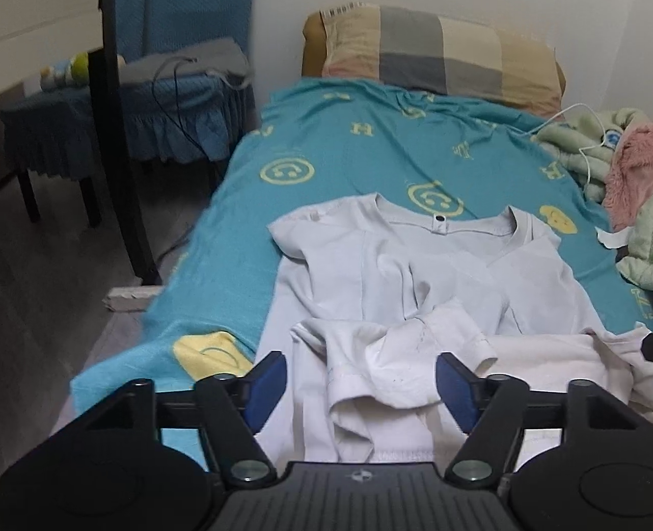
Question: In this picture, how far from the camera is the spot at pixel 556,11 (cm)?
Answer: Somewhere near 90.3 centimeters.

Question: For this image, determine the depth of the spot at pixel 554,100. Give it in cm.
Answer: About 87.2 centimeters.

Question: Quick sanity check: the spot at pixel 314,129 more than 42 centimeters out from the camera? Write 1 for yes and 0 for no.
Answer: 1

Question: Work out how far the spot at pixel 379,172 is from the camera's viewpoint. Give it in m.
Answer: It's roughly 0.520 meters from the lens.

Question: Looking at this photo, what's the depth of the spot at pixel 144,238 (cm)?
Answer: 86.8 centimeters or so.

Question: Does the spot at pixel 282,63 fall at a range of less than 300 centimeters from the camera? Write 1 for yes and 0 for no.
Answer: 1

